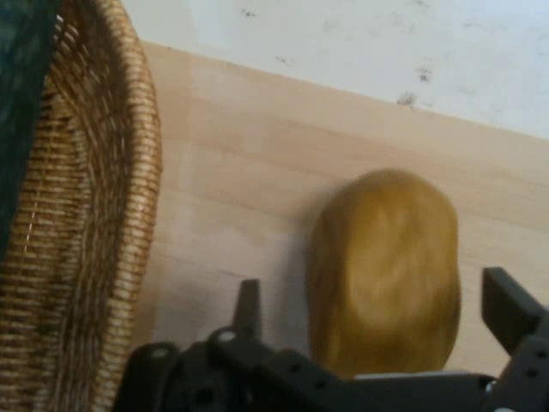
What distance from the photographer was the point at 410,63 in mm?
257

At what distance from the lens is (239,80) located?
0.832 feet

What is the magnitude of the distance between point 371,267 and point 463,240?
8.5cm

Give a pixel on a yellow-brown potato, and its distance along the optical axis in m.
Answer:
(386, 266), 0.180 m

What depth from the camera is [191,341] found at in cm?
23.5

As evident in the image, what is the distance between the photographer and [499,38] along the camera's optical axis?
260 millimetres

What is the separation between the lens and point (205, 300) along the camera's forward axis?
0.237m

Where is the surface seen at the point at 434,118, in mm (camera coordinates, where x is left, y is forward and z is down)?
(-77, 253, -42)

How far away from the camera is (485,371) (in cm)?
23.6

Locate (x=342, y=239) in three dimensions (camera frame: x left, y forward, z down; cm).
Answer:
(-2.5, 18.9, 1.3)

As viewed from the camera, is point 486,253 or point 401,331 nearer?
point 401,331

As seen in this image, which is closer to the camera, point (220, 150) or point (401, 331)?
point (401, 331)

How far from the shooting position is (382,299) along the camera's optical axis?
0.176 meters

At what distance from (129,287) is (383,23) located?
179mm

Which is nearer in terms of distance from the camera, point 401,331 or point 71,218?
point 401,331

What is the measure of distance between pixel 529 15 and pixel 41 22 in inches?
8.89

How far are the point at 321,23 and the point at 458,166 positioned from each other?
97 mm

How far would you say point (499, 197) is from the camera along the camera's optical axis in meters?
0.247
